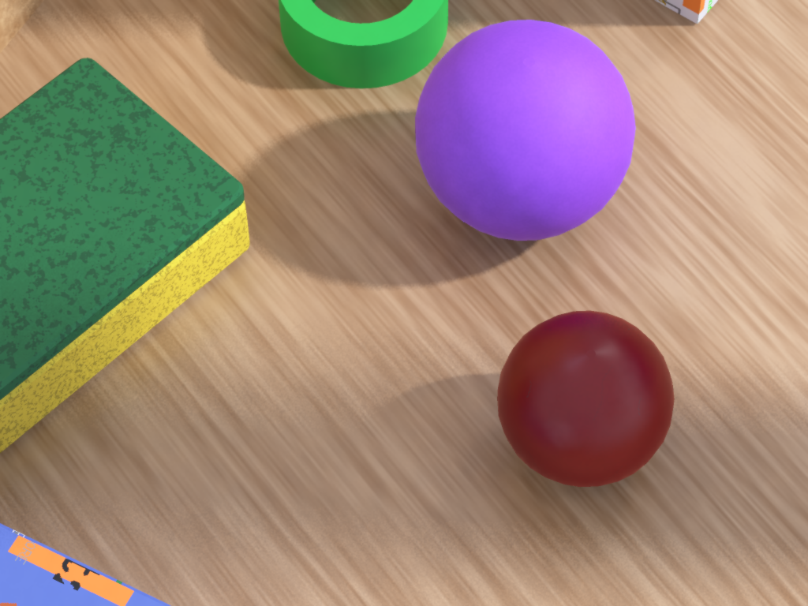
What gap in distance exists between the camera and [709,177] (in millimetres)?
605

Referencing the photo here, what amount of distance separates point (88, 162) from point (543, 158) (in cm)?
11.7

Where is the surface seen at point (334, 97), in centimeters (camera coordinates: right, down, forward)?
(-1.9, -5.7, 62.0)

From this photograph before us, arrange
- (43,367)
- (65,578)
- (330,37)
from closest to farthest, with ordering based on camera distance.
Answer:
(65,578)
(43,367)
(330,37)

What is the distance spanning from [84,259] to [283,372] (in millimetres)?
58

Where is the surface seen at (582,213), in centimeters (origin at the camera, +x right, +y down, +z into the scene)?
(4.5, -2.3, 56.8)

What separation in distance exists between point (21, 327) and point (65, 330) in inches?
0.43

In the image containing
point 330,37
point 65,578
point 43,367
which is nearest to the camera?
point 65,578

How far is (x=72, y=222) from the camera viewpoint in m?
0.565

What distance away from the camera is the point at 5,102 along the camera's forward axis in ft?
2.035

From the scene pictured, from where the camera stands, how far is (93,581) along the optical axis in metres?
0.505

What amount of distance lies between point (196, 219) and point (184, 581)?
91 millimetres

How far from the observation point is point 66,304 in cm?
55.2

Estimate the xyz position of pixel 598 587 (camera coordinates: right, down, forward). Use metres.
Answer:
(0.047, 0.069, 0.542)

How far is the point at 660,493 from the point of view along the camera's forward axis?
1.820 ft

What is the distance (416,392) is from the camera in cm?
57.0

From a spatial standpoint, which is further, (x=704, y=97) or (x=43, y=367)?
(x=704, y=97)

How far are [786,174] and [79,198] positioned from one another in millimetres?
189

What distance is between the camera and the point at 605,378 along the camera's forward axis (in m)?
0.524

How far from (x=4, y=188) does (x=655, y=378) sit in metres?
0.172

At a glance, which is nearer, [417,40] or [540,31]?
[540,31]

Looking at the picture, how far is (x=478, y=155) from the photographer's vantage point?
0.555 meters
